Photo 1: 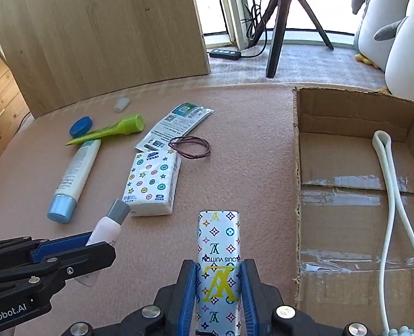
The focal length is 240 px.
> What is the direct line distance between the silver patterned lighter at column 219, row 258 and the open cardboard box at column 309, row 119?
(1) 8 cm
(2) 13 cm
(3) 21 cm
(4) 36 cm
(3) 21 cm
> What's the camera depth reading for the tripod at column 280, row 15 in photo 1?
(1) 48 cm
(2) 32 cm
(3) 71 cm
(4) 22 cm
(2) 32 cm
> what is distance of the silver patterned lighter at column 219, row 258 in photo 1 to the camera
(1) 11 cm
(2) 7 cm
(1) 11 cm
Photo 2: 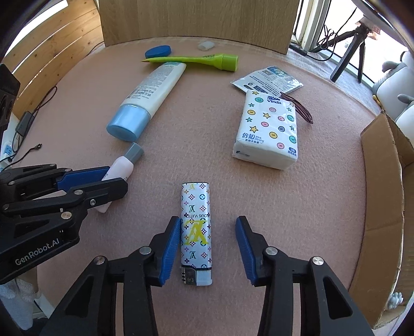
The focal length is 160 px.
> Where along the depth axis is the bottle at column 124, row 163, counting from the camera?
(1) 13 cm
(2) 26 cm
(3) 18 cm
(1) 13 cm
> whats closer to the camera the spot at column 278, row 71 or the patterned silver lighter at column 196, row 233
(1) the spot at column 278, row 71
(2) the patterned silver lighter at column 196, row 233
(2) the patterned silver lighter at column 196, row 233
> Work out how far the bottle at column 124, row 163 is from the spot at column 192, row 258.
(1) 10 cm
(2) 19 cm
(1) 10 cm
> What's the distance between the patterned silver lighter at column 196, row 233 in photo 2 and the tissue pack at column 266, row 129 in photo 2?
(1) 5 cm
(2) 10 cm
(2) 10 cm
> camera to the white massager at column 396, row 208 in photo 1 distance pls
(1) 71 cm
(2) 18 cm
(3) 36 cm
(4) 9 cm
(2) 18 cm
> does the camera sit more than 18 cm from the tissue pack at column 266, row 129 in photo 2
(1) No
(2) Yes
(1) No
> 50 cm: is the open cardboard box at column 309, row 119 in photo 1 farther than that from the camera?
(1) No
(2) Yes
(1) No
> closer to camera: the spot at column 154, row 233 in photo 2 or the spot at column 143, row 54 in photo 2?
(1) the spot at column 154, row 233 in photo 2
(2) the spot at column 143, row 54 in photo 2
(1) the spot at column 154, row 233 in photo 2
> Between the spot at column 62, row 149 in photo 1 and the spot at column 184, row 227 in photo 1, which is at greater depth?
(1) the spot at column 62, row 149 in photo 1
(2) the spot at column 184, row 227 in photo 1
(1) the spot at column 62, row 149 in photo 1
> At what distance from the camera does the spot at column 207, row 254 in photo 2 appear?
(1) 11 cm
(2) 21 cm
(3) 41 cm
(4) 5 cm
(1) 11 cm
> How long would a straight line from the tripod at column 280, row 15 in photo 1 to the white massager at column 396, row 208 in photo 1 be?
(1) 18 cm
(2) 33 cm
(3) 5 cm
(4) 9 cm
(2) 33 cm
